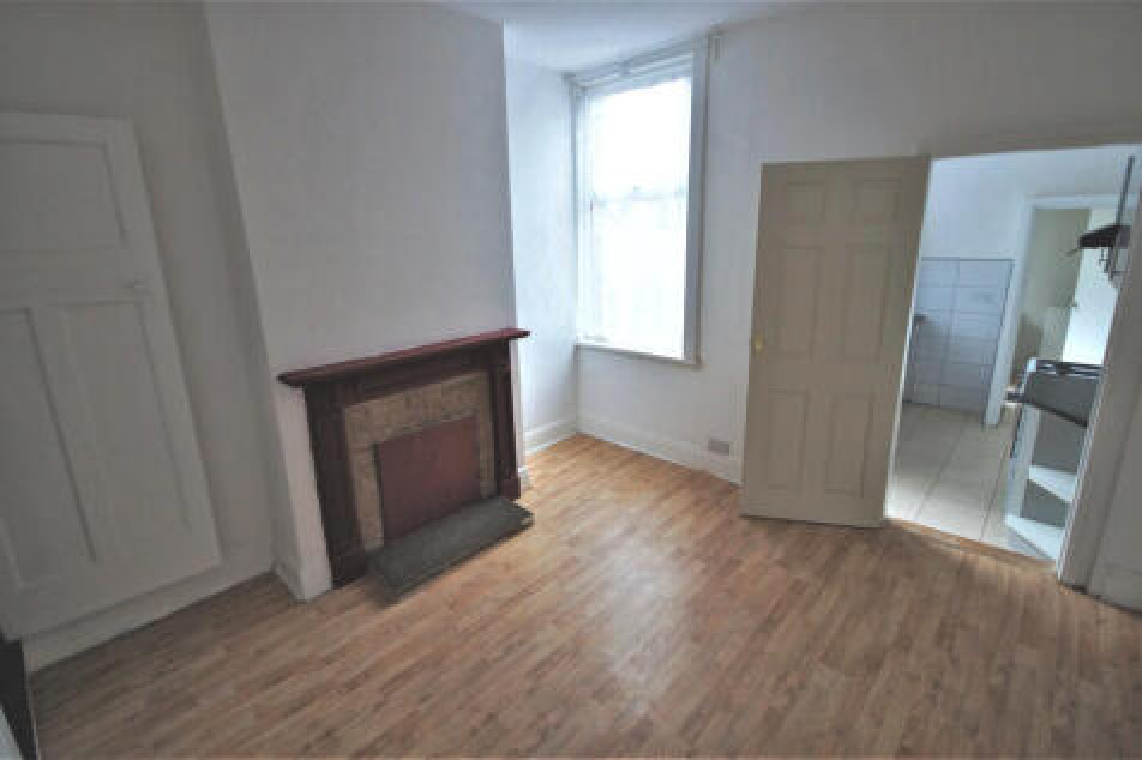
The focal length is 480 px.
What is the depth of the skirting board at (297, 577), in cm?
237.5
